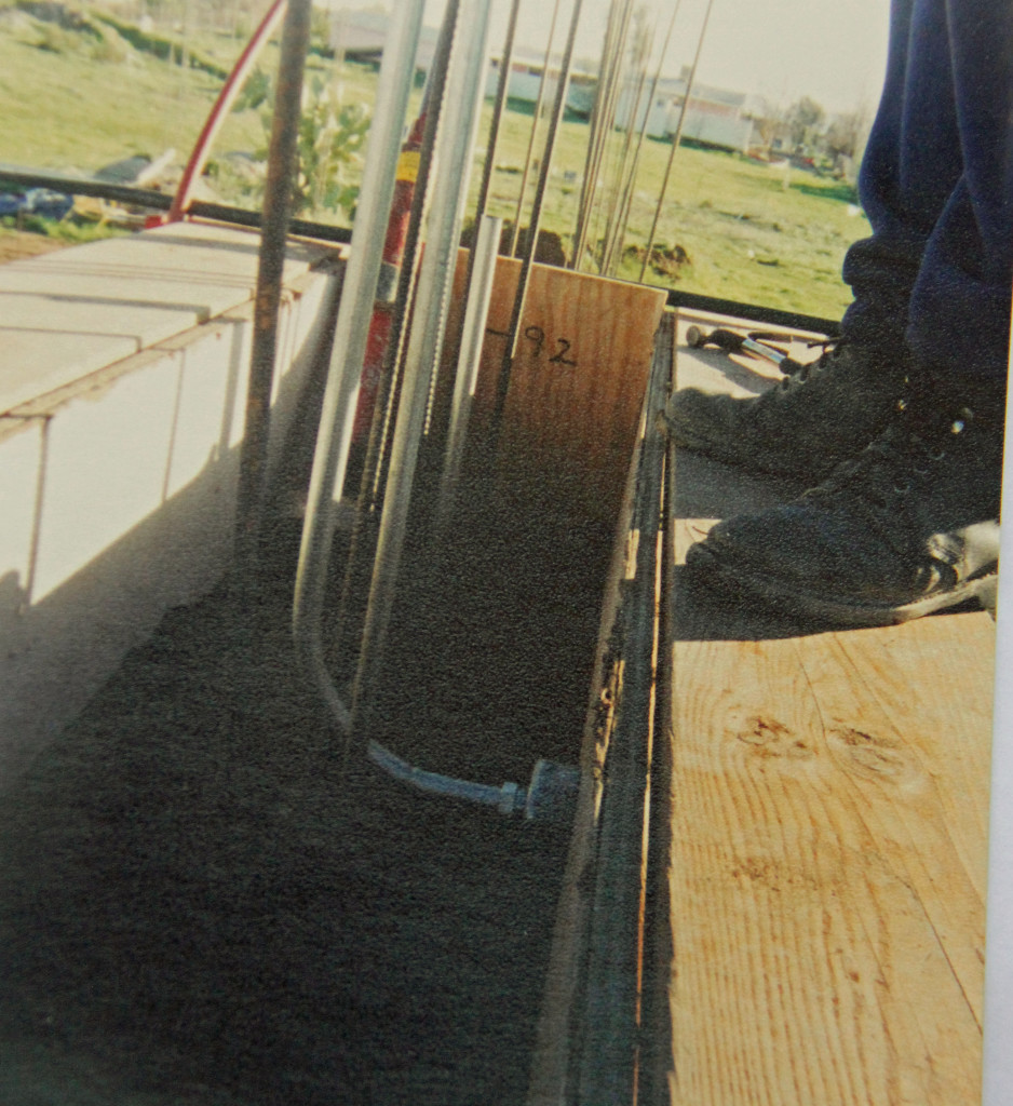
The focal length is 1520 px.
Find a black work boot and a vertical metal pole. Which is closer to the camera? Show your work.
Black work boot: at (876, 530), depth ≈ 128.2 cm
Vertical metal pole: at (469, 361), depth ≈ 178.3 cm
Depths: 128.2 < 178.3
Closer to the camera: black work boot
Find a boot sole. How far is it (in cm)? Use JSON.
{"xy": [839, 608], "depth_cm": 124.2}
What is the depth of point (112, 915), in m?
1.183
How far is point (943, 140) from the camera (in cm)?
145.9
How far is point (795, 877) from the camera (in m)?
0.987
